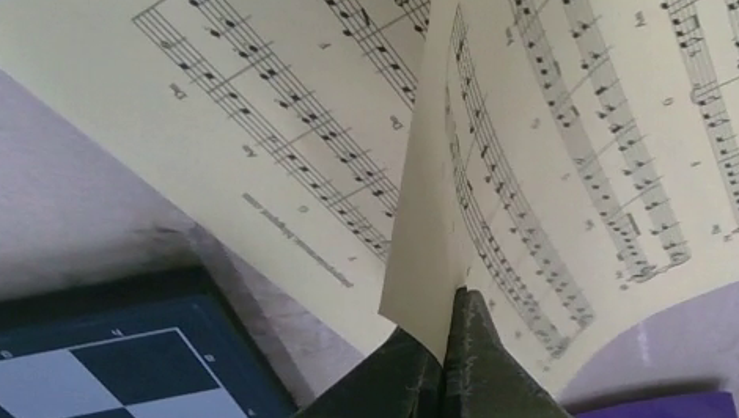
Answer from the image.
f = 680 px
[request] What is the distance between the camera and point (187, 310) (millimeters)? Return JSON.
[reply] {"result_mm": 221}
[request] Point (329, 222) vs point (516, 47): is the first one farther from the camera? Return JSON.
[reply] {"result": true}
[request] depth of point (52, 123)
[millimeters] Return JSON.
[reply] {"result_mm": 198}
